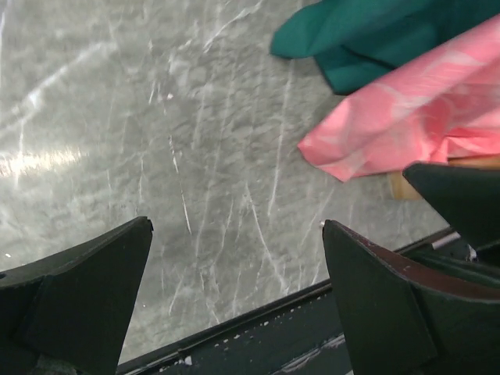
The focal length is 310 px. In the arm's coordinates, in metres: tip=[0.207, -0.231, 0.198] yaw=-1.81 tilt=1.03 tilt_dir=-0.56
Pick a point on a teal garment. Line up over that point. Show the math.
Teal garment: pixel (360, 44)
Spot straight below the gripper: (160, 217)
Offset right in the image ~ 0.225 m
Offset up in the image ~ 0.216 m
Image right, in the arm's axes = (cos(yaw), sin(yaw)) = (cos(-1.81), sin(-1.81)) = (-0.237, -0.972)
Image up, in the arm's axes = (-sin(yaw), cos(yaw)) = (0.972, -0.237)
Move = offset right * image right + offset up * image up = 0.225 * (-0.237, -0.972) + 0.216 * (0.972, -0.237) = (0.157, -0.270) m
Goal = tip + move = (0.207, -0.231) + (0.157, -0.270) = (0.364, -0.501) m
Length of the move = sqrt(0.157**2 + (-0.270)**2) = 0.312 m
Lined up already (within 0.02 m)? 0.312 >= 0.02, so no
